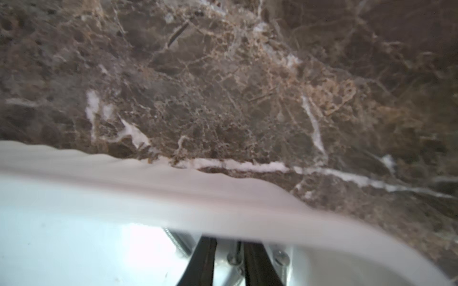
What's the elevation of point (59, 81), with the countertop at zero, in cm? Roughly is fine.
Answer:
Relative to the countertop, the height of point (59, 81) is 0 cm.
